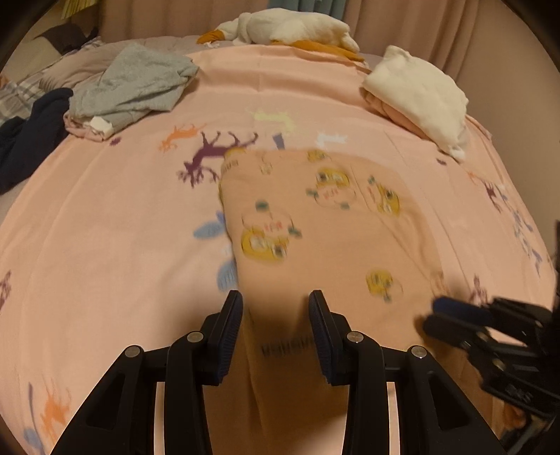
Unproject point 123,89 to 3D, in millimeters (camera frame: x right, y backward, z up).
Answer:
(-339, -305, 309)

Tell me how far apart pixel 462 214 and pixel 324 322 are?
0.328m

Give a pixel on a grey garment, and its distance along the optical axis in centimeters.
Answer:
[135, 82], 31.9 centimeters

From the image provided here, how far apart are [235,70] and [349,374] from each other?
55.9cm

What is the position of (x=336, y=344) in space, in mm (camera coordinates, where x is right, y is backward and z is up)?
(22, -71, -44)

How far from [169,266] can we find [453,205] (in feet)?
1.268

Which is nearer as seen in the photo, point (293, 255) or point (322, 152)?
point (293, 255)

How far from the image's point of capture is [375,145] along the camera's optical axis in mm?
327

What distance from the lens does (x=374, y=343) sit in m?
0.068

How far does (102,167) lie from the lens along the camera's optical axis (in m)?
0.240

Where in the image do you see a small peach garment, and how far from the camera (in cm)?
[315, 224], 16.4 cm

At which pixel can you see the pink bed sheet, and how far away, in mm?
(103, 228), 183 mm

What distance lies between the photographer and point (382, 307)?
0.415 feet

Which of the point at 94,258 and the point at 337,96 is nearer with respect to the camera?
the point at 94,258

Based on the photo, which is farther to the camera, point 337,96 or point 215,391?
point 337,96

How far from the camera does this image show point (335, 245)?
154mm

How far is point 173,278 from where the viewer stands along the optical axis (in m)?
0.153

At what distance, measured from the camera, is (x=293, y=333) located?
112 millimetres

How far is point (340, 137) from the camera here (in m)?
0.325

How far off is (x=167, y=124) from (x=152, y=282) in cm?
30.1

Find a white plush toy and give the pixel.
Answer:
[287, 26]
